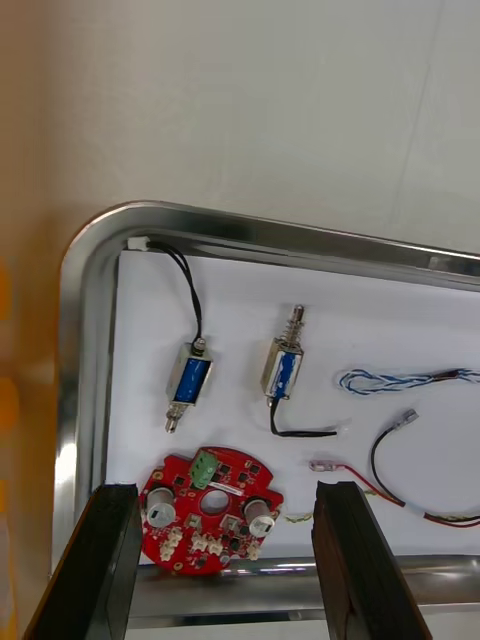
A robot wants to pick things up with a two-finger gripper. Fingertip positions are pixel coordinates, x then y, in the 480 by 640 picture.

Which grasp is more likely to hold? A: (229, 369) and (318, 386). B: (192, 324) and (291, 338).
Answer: A

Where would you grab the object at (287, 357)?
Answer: [[244, 374], [306, 382]]

